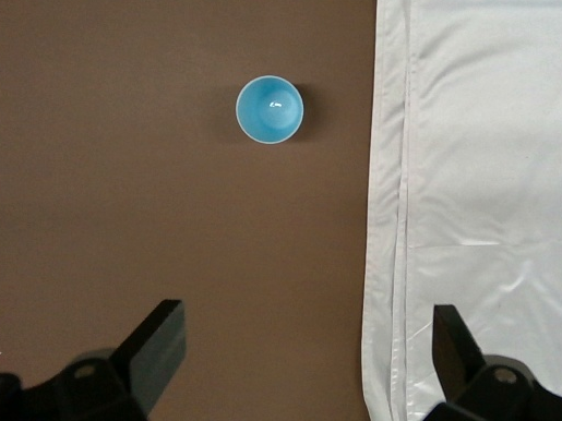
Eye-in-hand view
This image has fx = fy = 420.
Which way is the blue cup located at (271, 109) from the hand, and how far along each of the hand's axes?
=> Move the gripper 7.4 centimetres to the left, 9.8 centimetres up and 39.2 centimetres forward.
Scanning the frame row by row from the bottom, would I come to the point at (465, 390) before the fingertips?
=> Yes.
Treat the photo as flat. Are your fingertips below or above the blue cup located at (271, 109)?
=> In the photo, the fingertips are below the blue cup located at (271, 109).
